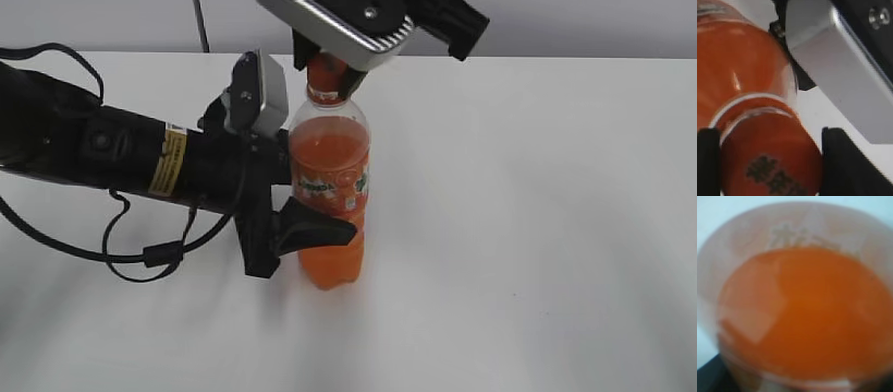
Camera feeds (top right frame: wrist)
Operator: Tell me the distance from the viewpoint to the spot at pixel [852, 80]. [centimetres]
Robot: It's 13.7 cm away.
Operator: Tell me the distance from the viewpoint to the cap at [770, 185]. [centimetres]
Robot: It's 10.9 cm away.
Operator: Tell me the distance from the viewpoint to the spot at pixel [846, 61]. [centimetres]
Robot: It's 13.1 cm away.
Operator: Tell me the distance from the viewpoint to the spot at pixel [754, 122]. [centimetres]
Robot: It's 11.3 cm away.
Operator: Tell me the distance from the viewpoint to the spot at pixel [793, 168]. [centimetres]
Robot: It's 11.0 cm away.
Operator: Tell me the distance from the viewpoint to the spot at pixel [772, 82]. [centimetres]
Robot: It's 15.4 cm away.
